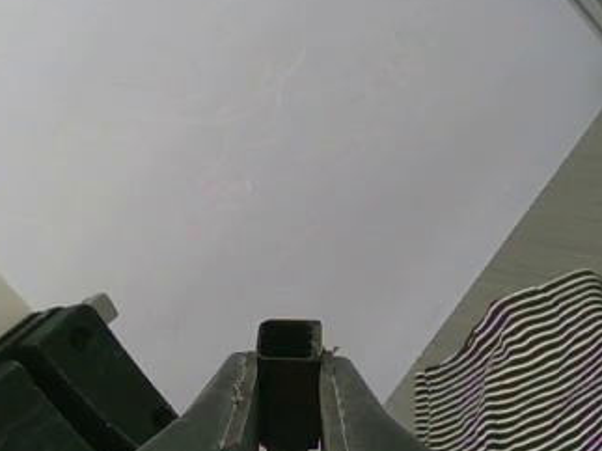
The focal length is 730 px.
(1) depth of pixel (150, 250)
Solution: Somewhere near 0.751 m.
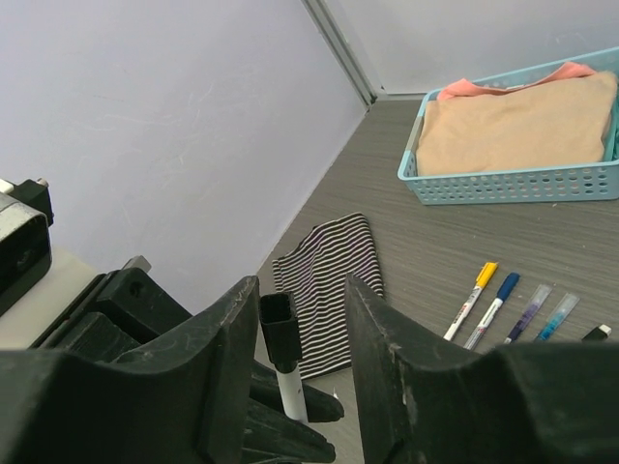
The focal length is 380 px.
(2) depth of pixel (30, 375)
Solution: Somewhere near 0.033 m.
